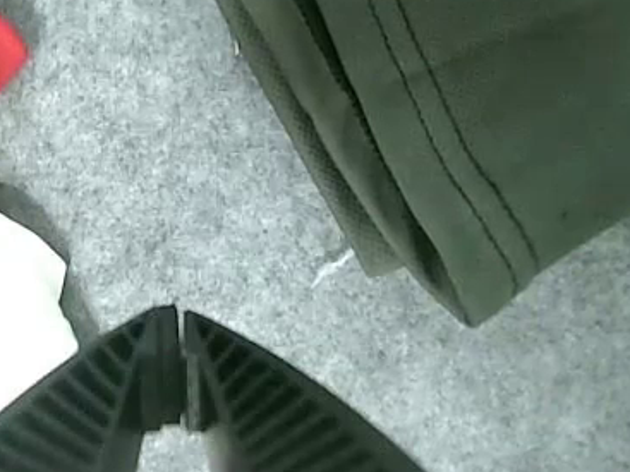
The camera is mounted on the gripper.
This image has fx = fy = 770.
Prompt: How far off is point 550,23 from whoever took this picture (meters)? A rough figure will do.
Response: 0.18 meters

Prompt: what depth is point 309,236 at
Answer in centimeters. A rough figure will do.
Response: 20 centimeters

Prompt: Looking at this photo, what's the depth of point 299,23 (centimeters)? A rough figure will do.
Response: 18 centimeters

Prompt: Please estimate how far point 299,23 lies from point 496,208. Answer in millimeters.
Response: 63 millimeters

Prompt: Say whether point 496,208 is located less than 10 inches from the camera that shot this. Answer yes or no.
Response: yes

